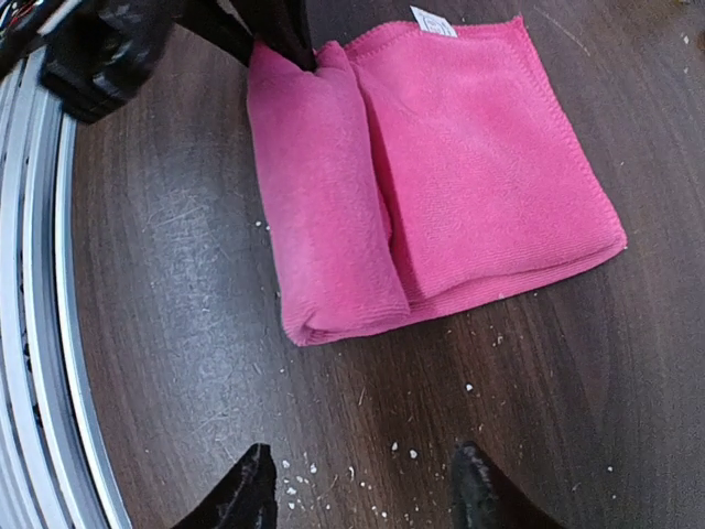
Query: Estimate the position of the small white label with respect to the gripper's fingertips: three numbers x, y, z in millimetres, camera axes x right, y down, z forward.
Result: [43, -197, 96]
